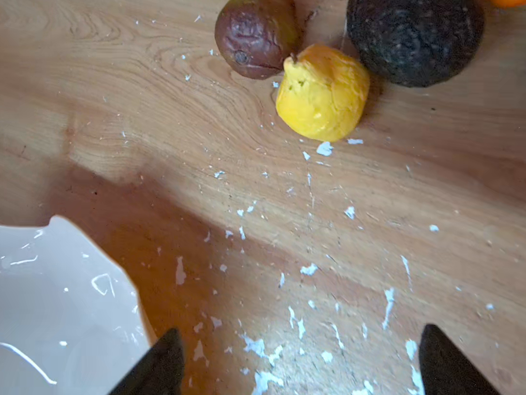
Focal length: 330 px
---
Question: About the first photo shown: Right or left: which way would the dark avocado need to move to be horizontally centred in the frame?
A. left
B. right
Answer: A.

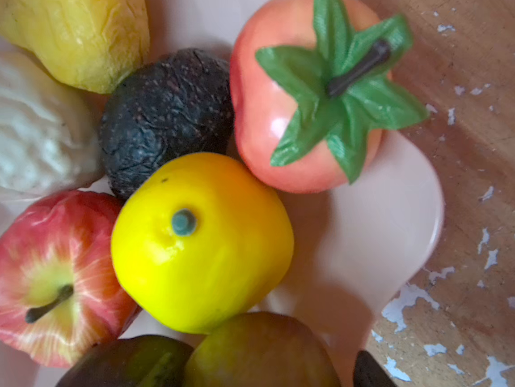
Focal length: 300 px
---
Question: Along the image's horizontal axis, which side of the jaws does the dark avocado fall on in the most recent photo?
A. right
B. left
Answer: B.

